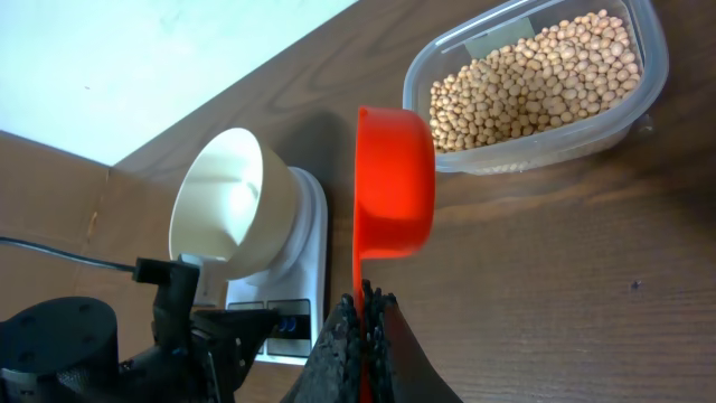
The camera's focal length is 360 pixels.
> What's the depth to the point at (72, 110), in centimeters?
75.4 centimeters.
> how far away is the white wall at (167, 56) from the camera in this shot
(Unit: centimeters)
60.3 centimeters.
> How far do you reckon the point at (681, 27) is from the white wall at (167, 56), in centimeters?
65.7 centimeters.
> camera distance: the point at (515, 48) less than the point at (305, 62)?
Yes.
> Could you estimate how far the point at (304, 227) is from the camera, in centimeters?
37.7 centimeters.
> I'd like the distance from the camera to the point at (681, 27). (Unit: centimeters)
24.9 centimeters.
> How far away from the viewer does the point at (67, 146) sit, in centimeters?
89.9 centimeters.
